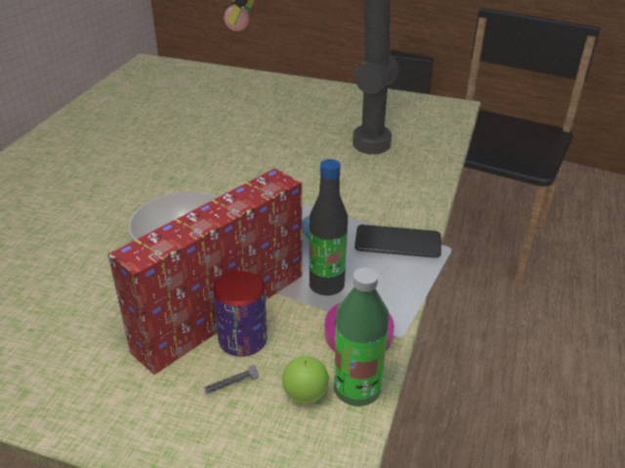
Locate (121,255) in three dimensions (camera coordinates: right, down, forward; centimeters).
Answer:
(-24.7, 2.8, 85.5)

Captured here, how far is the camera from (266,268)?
102.9 centimetres

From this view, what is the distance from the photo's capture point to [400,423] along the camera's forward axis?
77.29 inches

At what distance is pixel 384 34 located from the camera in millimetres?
1308

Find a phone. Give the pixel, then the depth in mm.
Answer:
(398,241), 1183 mm

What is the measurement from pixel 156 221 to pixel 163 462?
0.489 m

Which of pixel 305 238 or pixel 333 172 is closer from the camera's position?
pixel 333 172

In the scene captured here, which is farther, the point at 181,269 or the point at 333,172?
the point at 333,172

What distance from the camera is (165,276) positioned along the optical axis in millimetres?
869

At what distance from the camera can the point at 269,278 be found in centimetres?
104.6

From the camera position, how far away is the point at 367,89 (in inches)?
53.77

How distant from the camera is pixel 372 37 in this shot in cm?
131.1

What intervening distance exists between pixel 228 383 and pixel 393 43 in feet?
8.844

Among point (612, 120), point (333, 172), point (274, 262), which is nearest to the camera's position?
point (333, 172)

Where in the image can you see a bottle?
(360,341)

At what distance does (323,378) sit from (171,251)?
0.863 feet

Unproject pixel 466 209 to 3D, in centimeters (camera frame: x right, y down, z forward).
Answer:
(66.6, -10.8, 286.5)

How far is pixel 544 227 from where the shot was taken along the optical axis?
276.1 cm

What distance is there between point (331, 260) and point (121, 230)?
1.395 ft
